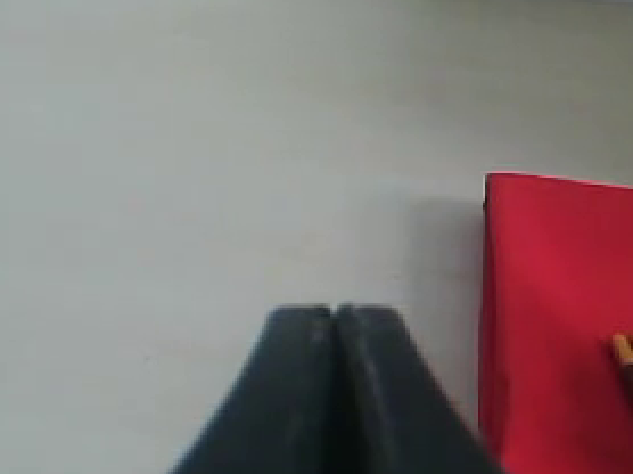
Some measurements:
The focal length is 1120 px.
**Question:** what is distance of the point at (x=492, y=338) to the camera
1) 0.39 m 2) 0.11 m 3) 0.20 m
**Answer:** 1

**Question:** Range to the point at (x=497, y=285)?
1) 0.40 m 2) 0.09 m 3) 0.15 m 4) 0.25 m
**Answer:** 1

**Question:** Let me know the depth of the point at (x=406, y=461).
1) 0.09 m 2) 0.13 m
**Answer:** 1

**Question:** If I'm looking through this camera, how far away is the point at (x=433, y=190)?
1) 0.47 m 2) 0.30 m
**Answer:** 1

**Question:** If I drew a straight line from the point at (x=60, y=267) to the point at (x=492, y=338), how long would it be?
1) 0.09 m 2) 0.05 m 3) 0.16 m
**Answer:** 3

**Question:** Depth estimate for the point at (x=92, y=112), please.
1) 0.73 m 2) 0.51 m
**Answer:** 2

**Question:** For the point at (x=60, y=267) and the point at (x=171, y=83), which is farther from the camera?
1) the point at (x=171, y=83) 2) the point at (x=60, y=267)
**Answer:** 1

